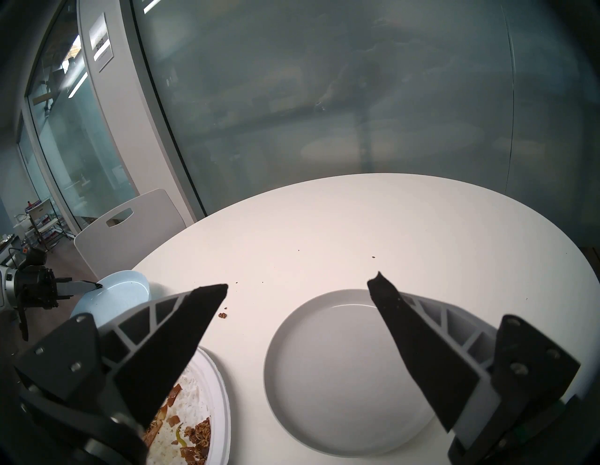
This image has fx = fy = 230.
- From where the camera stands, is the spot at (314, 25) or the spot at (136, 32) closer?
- the spot at (314, 25)
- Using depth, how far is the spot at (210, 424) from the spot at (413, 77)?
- 0.869 m
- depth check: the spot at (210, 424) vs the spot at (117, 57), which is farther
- the spot at (117, 57)
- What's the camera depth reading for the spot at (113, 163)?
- 1.761 m
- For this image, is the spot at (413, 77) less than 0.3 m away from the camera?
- no
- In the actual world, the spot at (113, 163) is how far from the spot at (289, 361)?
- 2.298 m
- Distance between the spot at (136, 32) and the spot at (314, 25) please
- 0.855 m
